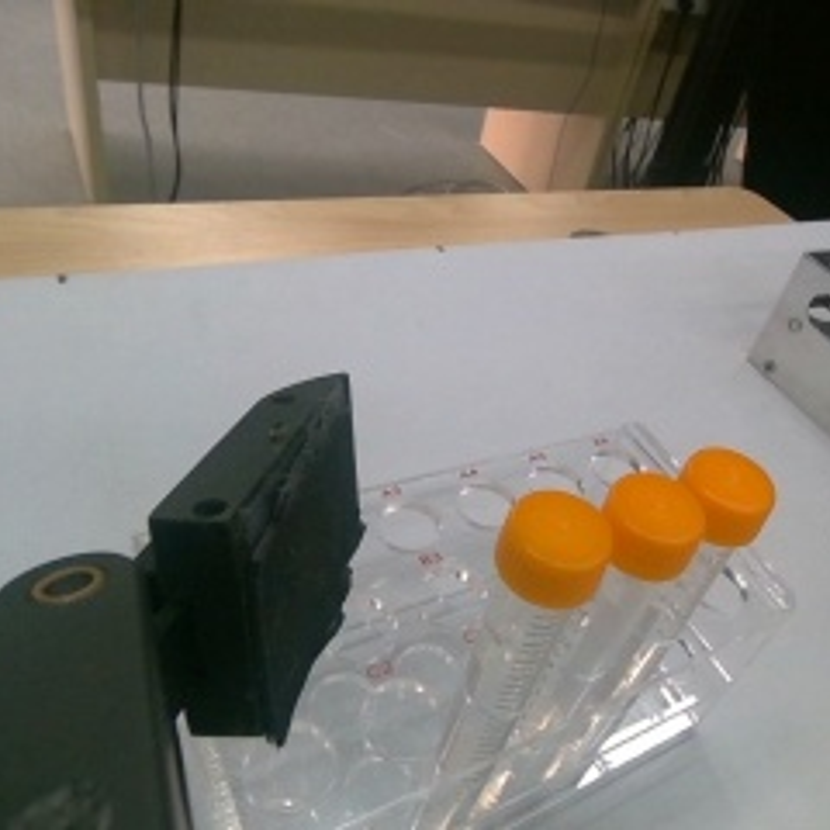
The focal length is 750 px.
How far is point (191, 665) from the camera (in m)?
0.069
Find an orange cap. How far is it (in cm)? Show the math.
Pixel: (555, 544)
Edges: (528, 600), (579, 498)
Apparent size = sqrt((579 - 528)^2 + (600 - 498)^2) = 114 px
Physical size: about 2.2 cm
Depth = focal length * physical size / apparent size = 750 * 2.2 / 114 = 14.5 cm
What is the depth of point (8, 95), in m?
1.881
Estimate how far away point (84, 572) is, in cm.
6.5
